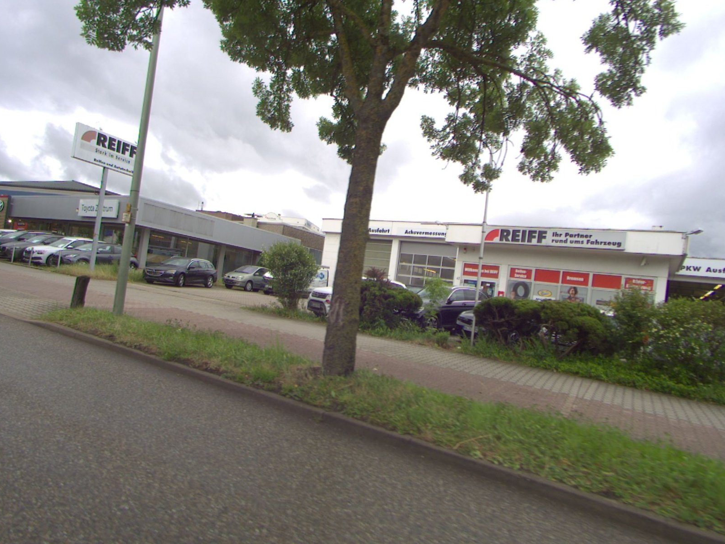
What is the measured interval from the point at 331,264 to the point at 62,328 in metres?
24.3

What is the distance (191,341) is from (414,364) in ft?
13.2

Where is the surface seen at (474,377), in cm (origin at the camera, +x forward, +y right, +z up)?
(797, 199, -181)

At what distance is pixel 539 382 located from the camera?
834 cm

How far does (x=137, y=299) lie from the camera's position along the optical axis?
13364 mm

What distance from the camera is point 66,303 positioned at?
10408mm

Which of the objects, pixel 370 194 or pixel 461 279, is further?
pixel 461 279

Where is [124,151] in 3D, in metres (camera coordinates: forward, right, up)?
(20.65, -11.06, 5.37)

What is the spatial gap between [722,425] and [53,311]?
11.9 metres

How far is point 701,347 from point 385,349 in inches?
241

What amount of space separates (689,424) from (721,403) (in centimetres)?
272

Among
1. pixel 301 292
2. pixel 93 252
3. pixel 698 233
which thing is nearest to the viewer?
pixel 301 292

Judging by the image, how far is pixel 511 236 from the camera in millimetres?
20969

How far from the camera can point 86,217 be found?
2769 cm

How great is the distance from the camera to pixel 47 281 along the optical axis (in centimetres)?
1541

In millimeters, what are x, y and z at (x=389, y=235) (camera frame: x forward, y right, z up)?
(28981, 1754, 2275)

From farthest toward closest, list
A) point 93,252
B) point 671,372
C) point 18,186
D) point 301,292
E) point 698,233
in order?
point 18,186 > point 93,252 > point 698,233 > point 301,292 > point 671,372

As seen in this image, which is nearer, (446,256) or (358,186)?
(358,186)

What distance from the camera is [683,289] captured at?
2872cm

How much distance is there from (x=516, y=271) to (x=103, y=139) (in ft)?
65.3

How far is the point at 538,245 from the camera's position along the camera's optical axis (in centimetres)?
2037

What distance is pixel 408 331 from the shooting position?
12886mm

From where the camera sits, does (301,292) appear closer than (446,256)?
Yes
